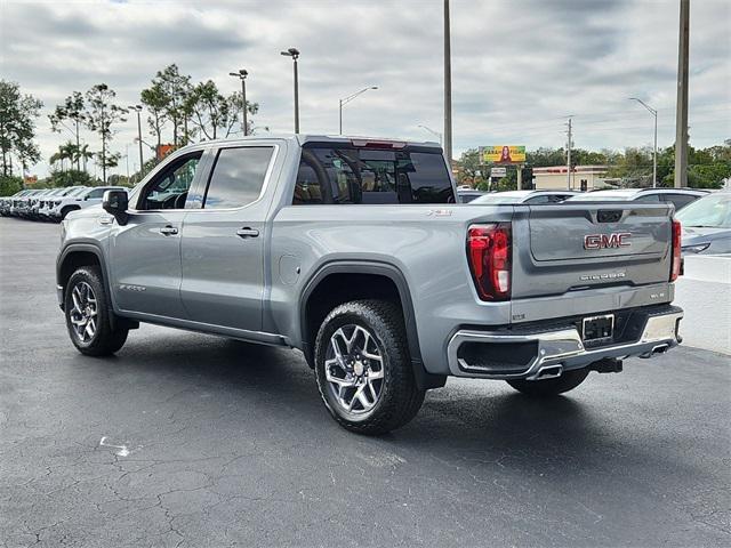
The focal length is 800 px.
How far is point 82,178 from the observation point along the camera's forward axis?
67.8 m

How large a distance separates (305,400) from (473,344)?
1.99 meters

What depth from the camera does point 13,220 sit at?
41062 mm

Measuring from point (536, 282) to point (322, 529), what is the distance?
5.84 feet

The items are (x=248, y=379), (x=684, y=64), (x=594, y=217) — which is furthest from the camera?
(x=684, y=64)

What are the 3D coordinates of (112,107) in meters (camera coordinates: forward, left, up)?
(63.47, 19.99, 13.13)

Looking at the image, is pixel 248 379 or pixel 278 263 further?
pixel 248 379

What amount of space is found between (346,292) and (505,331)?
4.67 ft

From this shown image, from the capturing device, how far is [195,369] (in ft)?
23.3

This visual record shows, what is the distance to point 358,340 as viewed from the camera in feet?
17.1

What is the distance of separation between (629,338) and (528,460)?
993mm

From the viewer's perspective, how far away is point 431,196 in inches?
264

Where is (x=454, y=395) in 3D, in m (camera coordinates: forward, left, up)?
(6.23, -0.69, -0.94)

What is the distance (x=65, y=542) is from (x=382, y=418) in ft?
6.59

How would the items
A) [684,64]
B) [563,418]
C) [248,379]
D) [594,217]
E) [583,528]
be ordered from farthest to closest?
[684,64] → [248,379] → [563,418] → [594,217] → [583,528]

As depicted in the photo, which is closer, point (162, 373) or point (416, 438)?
point (416, 438)

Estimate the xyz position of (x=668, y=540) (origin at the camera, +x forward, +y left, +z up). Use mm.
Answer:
(3666, -1384, -1217)

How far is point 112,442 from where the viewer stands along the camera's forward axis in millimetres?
5023

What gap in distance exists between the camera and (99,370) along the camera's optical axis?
702cm

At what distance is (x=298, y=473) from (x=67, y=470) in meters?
1.30

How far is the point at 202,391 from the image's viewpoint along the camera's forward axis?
6.32 meters

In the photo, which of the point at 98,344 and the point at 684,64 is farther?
the point at 684,64

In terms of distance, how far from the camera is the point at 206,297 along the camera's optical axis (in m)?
6.21
